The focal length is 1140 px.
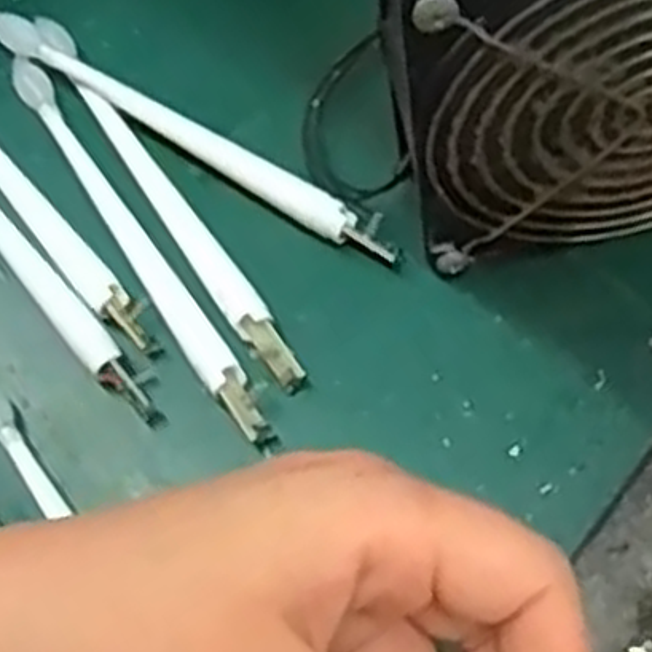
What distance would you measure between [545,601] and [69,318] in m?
0.178

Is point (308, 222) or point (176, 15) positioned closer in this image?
point (308, 222)

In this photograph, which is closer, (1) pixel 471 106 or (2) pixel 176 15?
(1) pixel 471 106

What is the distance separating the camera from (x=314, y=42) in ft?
1.204

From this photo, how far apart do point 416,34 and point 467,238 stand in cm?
9.4

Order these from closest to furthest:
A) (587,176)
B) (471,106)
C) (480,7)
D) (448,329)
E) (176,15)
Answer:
(480,7) → (471,106) → (587,176) → (448,329) → (176,15)

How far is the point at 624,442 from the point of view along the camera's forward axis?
306mm

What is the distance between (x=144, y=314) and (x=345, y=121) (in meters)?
0.086

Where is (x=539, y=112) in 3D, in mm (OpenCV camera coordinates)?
(51, -51, 272)

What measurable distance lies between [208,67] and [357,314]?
10.6cm

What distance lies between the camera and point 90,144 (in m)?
0.369

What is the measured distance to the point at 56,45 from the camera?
0.378 m

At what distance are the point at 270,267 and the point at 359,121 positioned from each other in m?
0.053

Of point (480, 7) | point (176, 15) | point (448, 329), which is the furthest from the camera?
point (176, 15)

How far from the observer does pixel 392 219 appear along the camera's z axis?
33.9cm

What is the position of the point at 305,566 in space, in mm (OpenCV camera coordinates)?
(-4, 41, 196)

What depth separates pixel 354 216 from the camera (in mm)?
343

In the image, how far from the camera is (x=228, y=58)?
1.247ft

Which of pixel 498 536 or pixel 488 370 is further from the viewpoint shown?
pixel 488 370

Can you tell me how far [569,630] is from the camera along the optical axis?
20.9 centimetres

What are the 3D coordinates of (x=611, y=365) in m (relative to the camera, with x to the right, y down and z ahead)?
(0.080, 0.011, 0.317)

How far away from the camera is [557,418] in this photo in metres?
0.313

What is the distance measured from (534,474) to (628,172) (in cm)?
8.4
